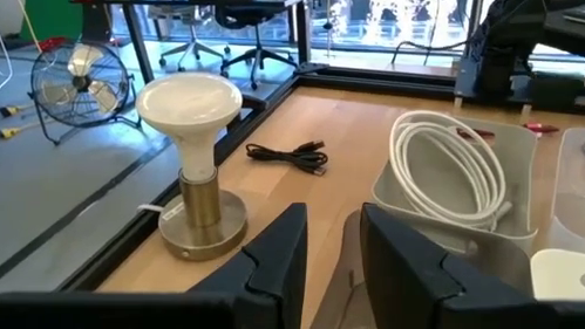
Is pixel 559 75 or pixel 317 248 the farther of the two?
pixel 317 248

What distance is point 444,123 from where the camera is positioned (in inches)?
17.42

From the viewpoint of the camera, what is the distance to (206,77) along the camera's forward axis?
0.366 metres

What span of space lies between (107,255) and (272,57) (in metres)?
2.886

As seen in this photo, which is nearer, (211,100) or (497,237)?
(497,237)

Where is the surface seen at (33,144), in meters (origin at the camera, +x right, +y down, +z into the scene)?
(-1.690, -0.131, 2.471)

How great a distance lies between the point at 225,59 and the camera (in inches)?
132.07

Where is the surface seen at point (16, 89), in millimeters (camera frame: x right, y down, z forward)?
(-2354, -642, 3220)

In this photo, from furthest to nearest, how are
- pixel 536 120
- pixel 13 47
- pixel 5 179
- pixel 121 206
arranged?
pixel 13 47 → pixel 5 179 → pixel 121 206 → pixel 536 120

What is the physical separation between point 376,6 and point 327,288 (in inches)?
129.80

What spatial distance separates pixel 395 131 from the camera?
15.62 inches

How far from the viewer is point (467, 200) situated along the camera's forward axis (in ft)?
1.455

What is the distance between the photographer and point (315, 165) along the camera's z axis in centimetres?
52.0

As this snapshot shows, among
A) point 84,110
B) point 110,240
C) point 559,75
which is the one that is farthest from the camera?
point 84,110

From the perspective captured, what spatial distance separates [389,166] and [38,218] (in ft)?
6.550

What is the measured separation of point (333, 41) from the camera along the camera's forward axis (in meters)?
3.520

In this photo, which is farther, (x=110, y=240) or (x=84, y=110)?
(x=84, y=110)

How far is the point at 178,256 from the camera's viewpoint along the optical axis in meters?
0.406

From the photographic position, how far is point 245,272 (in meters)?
0.066

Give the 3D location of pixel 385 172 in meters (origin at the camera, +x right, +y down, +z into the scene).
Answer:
(0.092, 0.008, 0.375)

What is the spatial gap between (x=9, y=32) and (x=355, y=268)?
4.918 meters

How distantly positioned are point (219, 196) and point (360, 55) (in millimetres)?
3128

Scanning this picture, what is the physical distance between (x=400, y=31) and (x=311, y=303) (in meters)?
3.314
